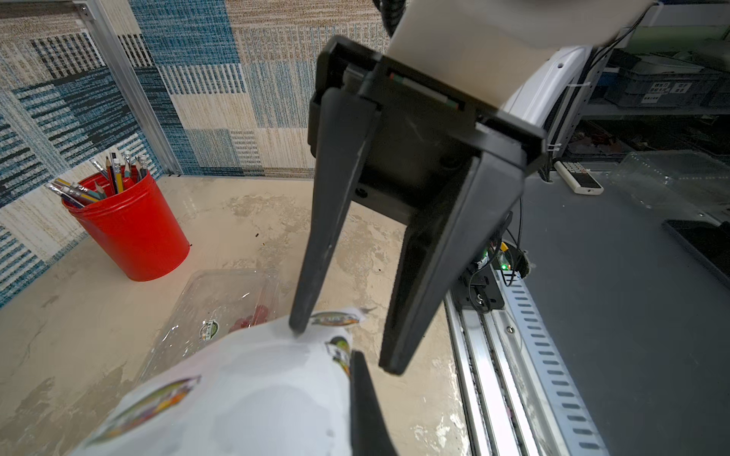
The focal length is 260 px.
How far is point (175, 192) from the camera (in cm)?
65.6
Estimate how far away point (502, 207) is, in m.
0.092
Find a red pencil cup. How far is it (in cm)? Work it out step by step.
Location: (130, 222)
Edge pixels: (111, 195), (156, 278)
Apparent span = sqrt((156 - 111)^2 + (278 - 195)^2) = 94 px
Actual span ≈ 15.0 cm
Depth = focal length * actual span / apparent span = 260 * 15.0 / 94 = 41.5 cm
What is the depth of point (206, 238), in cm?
51.9
